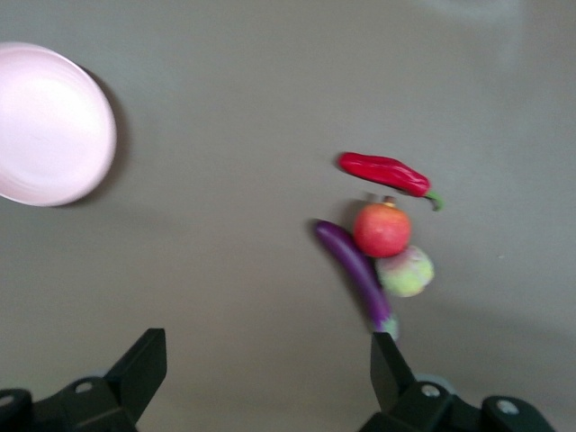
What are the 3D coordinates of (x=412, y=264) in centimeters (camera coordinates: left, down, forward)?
(-17.3, 6.3, 49.4)

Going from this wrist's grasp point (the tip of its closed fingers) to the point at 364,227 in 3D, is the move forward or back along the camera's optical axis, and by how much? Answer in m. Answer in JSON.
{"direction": "forward", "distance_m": 0.321}

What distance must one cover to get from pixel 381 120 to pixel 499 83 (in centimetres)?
18.8

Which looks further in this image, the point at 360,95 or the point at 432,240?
the point at 432,240

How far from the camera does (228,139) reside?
0.49m

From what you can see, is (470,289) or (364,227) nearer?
(364,227)

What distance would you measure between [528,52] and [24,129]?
70.9cm

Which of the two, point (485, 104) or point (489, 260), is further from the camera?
point (489, 260)

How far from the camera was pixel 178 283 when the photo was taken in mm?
519

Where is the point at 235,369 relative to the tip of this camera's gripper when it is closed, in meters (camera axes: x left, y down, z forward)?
(0.078, 0.175, 0.387)

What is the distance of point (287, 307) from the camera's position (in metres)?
0.54

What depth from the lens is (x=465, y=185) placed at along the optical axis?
0.54 meters

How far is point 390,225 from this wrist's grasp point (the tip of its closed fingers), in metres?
0.35

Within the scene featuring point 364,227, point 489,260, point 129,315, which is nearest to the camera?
point 364,227

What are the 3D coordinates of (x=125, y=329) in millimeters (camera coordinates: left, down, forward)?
(249, 166, 523)

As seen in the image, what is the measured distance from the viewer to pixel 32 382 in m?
0.52

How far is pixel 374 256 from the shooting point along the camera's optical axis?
1.633 feet

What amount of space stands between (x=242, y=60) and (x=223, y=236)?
246 millimetres

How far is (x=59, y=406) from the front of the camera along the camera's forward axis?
3.90 inches

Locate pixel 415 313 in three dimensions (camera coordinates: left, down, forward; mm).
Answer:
(-202, 152, 565)

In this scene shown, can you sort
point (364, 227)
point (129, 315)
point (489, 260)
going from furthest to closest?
point (489, 260) > point (129, 315) > point (364, 227)

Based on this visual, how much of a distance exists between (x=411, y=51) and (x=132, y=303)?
0.55 metres

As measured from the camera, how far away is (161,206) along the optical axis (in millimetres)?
496

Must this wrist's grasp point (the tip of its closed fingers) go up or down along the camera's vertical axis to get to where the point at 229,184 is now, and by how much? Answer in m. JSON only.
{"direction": "up", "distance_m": 0.112}

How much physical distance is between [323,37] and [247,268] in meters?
0.34

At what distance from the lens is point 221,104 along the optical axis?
47.9 cm

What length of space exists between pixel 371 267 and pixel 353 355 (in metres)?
0.16
